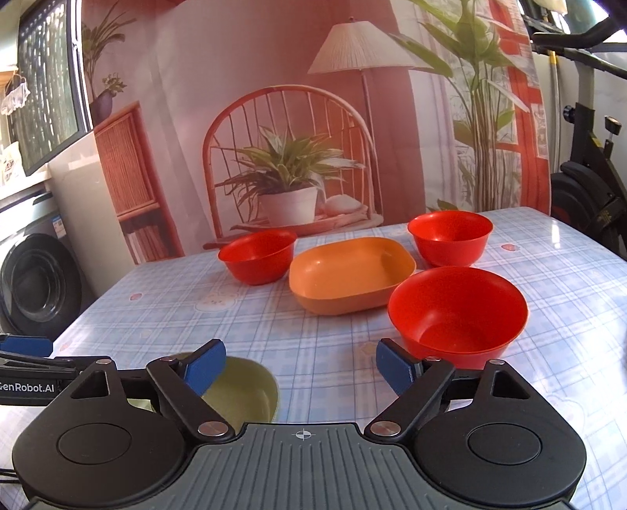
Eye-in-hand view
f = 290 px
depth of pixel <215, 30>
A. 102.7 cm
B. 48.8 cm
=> B
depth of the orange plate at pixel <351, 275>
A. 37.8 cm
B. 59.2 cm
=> A
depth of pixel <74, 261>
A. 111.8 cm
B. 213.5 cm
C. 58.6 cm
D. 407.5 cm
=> A
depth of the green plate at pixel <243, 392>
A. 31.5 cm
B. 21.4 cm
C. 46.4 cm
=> B
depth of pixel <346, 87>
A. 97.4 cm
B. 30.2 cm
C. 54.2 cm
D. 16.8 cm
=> C
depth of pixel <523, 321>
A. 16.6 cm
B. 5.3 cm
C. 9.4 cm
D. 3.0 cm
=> A
